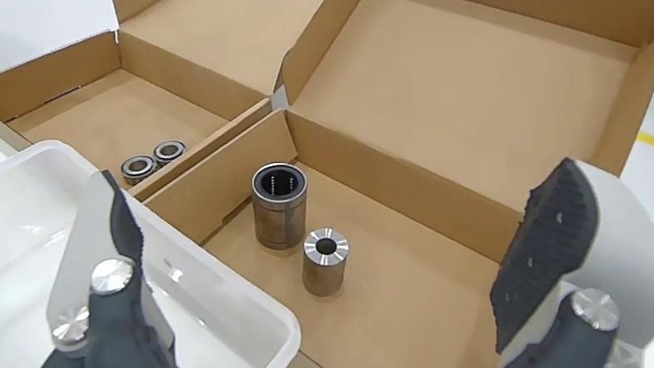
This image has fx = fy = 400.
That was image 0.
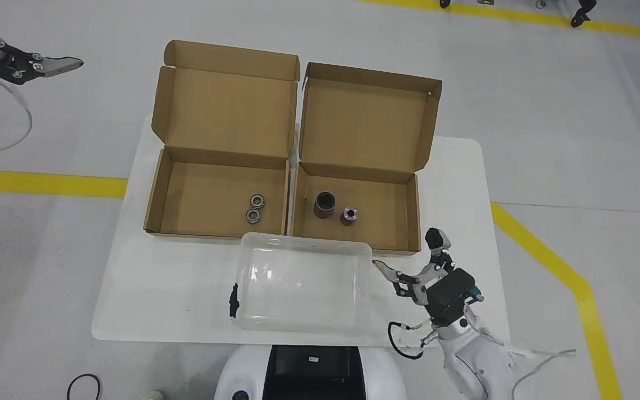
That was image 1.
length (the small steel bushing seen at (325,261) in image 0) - 6 centimeters.
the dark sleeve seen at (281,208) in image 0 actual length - 8 centimeters.
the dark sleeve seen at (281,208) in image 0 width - 5 centimeters.
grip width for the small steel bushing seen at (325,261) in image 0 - 4 centimeters.
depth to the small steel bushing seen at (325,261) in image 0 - 33 centimeters.
